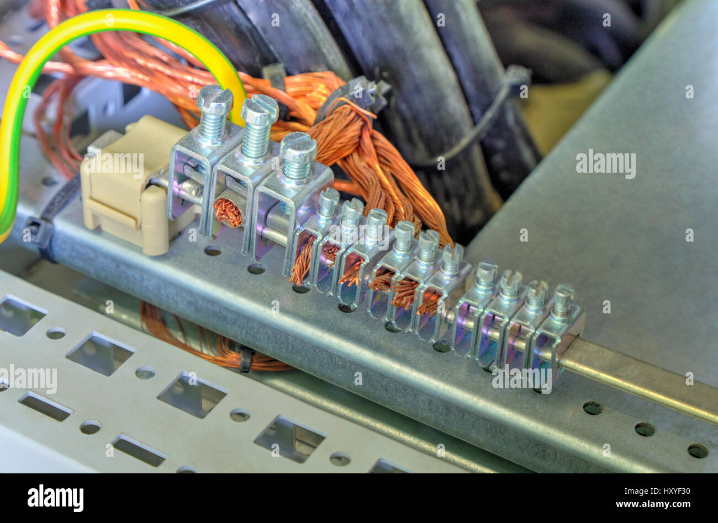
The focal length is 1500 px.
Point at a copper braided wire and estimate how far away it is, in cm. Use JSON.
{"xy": [219, 347], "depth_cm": 43.2}
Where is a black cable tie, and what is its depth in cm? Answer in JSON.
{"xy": [486, 119], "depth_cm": 52.0}
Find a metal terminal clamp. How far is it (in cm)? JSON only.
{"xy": [248, 164], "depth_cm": 38.7}
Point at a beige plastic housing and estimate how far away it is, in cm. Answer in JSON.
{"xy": [130, 188], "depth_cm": 40.5}
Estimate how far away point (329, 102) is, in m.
0.440
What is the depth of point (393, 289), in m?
0.382
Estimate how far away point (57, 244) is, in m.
0.429
